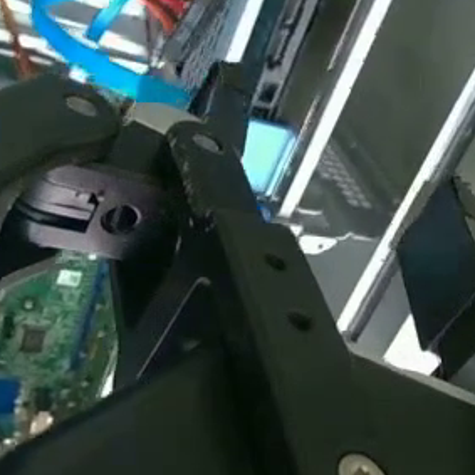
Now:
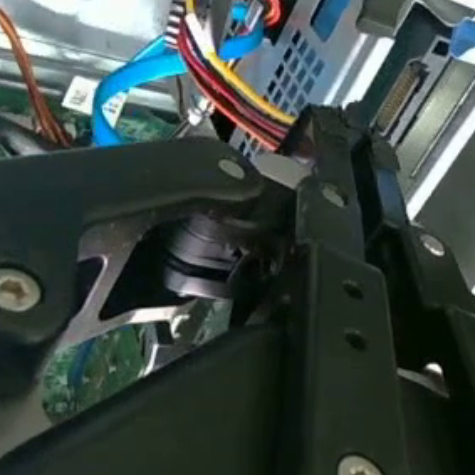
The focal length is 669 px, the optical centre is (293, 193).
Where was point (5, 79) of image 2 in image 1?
[0, 48]
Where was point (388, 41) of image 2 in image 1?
out of view
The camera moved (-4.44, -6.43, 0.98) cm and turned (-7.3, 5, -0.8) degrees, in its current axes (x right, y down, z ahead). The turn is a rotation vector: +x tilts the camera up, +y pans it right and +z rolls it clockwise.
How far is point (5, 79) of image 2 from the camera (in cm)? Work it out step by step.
In image 1: (0, 48)
Lens distortion: small
Without the rotation = (0, 48) rotated by (7.3, -5, 0.8) degrees = (-83, -58)
Parallax in y = -58 - 79 = -137 px
Pixels from centre = -58 - 193 = -251 px
Depth = (focal length * move down - pixels from centre * move ahead) / parallax = (669 * (-6.43) - (-251) * 0.98) / (-137) = (-4301.67 - (-245.98)) / (-137) = -4055.69 / (-137) = 29.6 cm
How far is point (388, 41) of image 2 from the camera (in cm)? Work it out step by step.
In image 1: out of view, so can't triangulate
Estimated depth ~ 17.8 cm
